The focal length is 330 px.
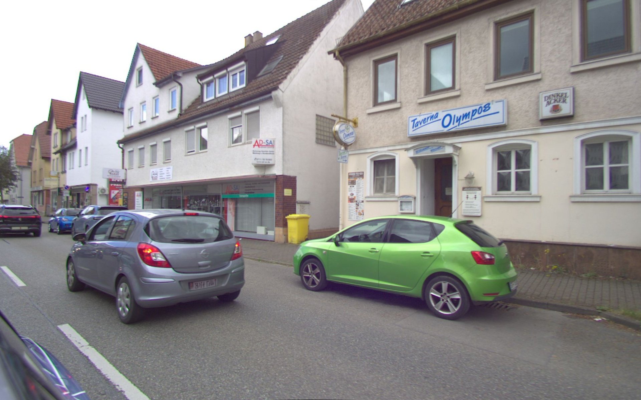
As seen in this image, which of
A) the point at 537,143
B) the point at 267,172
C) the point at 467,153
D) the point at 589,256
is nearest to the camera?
the point at 589,256

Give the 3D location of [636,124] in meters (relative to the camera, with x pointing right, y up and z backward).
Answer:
(6.14, 1.38, -6.38)

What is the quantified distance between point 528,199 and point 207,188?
13.6 metres

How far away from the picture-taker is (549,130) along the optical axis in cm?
728

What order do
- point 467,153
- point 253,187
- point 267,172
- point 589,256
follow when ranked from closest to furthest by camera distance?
point 589,256 < point 467,153 < point 267,172 < point 253,187

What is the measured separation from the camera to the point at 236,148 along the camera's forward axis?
48.6 feet

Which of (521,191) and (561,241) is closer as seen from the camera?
(561,241)

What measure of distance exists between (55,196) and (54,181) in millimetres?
3926

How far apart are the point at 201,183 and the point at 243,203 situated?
10.6 ft

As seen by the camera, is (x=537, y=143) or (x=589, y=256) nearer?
(x=589, y=256)

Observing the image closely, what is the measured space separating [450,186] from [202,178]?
38.6 ft

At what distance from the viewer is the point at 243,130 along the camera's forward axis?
1454 cm

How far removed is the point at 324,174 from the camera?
48.1 feet

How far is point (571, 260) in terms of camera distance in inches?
272

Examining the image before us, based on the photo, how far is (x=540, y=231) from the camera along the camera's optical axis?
7.35 m

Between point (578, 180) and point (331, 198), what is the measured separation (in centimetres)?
939

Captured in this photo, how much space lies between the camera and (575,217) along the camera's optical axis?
6.92m

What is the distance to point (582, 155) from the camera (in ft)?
22.5

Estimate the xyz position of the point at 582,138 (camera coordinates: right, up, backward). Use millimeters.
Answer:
(5517, 1222, -6890)

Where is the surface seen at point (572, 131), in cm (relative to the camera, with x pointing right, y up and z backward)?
(539, 138, -699)

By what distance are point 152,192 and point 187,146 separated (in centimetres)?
506

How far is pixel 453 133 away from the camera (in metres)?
8.63

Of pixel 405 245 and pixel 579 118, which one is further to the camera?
pixel 579 118
